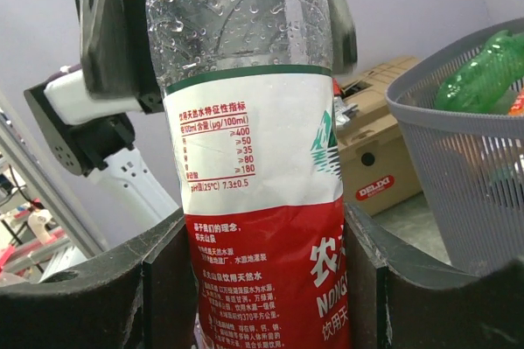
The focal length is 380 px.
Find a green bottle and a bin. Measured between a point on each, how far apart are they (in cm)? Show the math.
Green bottle: pixel (471, 92), depth ≈ 44.0 cm
Bin: pixel (506, 219), depth ≈ 35.2 cm
Offset in the image plane ≈ 13.4 cm
Depth offset = 44.0 - 35.2 = 8.8 cm
Total distance = √(offset in the image plane² + depth offset²) = √(13.4² + 8.8²) = 16.0 cm
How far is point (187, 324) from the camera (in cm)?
11.2
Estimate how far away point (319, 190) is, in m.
0.105
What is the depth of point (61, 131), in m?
0.458
